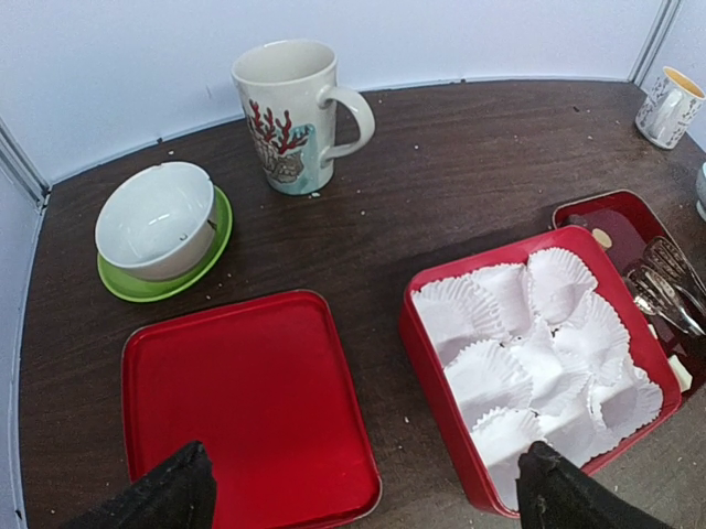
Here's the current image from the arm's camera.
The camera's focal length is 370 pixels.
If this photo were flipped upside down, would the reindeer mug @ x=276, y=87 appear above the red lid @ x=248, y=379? No.
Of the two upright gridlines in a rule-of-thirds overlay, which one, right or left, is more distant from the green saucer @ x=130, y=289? Right.
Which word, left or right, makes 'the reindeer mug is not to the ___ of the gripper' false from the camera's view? Left.
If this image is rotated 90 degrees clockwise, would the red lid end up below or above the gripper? Above.
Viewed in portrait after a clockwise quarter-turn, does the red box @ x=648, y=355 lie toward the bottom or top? Bottom.
